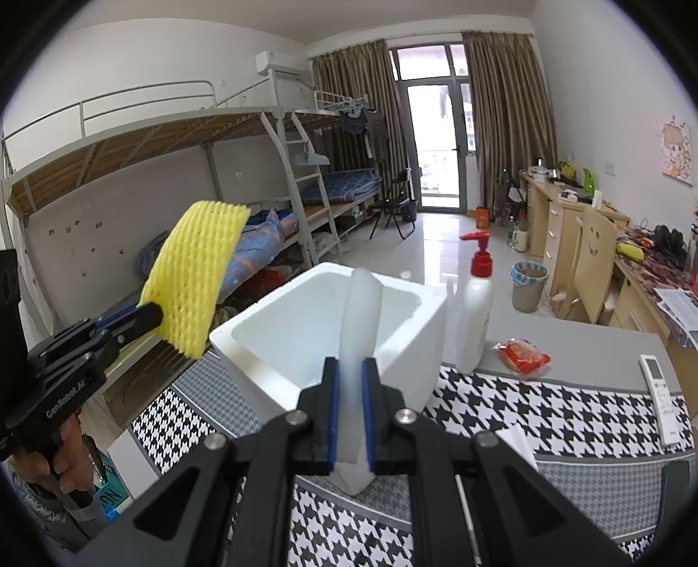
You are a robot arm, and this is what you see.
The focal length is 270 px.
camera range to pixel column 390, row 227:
3.33 metres.
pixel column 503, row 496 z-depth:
0.04 metres.
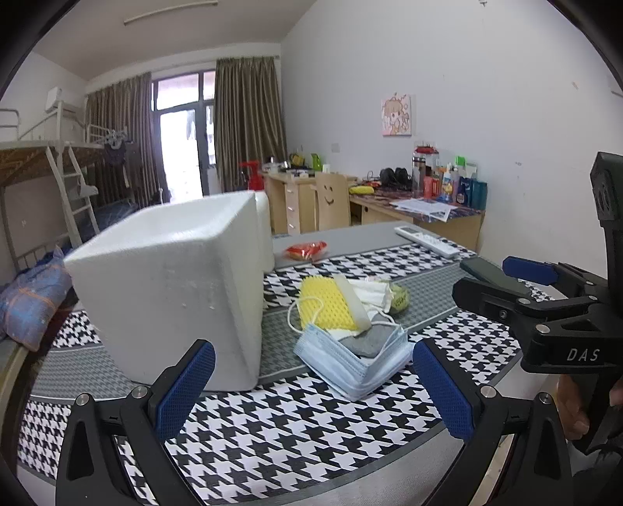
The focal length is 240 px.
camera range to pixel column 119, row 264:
0.13 metres.
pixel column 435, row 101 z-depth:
1.01 metres.
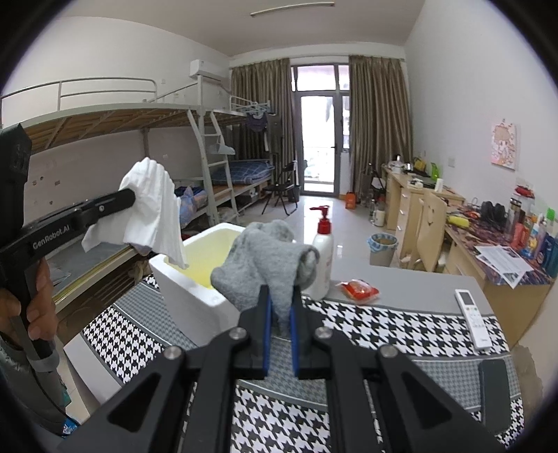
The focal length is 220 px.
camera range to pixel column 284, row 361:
0.31 metres.
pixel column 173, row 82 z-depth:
2.24 metres.
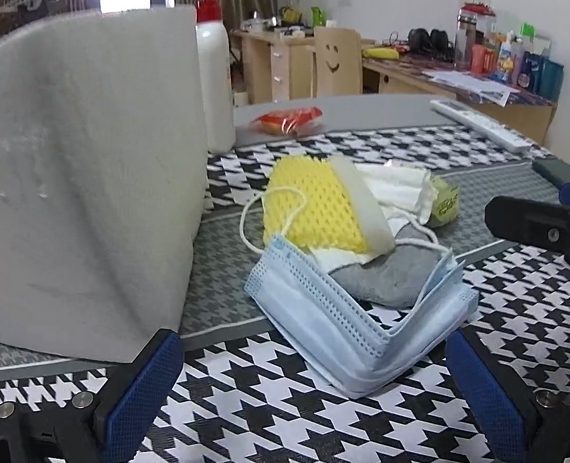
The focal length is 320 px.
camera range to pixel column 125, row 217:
0.11 metres.
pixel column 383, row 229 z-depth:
0.19 metres.
